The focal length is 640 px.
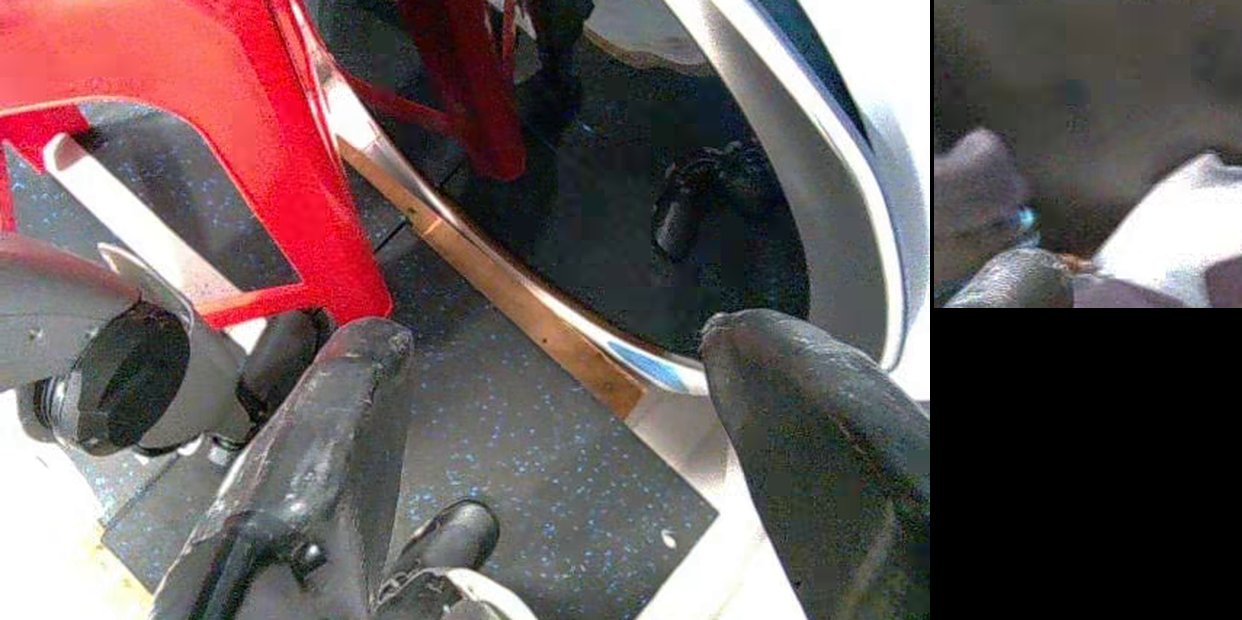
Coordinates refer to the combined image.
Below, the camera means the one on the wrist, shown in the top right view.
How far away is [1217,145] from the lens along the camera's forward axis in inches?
11.71

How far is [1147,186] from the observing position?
0.33m

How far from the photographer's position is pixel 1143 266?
28.4cm

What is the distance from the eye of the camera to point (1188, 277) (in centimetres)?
27.5

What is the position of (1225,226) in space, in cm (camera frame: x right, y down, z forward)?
(6.3, 3.3, 28.7)

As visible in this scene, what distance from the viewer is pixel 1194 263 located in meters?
0.28

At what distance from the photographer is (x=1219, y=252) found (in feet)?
0.93

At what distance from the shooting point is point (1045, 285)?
8.9 cm

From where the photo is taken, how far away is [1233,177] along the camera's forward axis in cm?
29.7

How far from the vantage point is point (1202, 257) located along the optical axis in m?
0.28
